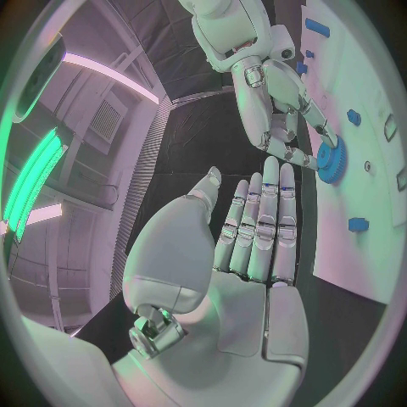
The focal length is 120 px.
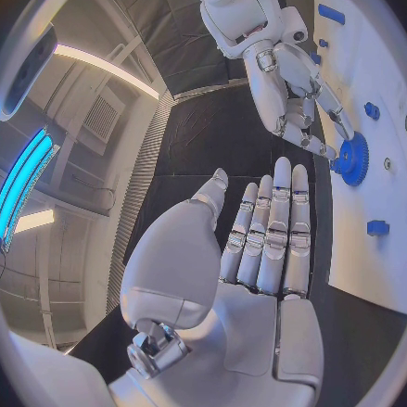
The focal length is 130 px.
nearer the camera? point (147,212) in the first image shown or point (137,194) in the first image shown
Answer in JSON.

{"estimate": "point (147,212) in the first image shown"}

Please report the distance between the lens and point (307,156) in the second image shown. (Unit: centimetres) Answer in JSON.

{"estimate_cm": 54.7}

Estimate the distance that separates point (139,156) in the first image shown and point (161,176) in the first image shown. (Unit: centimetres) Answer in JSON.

{"estimate_cm": 64.8}

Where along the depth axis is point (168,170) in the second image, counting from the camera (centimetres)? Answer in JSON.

{"estimate_cm": 105.7}

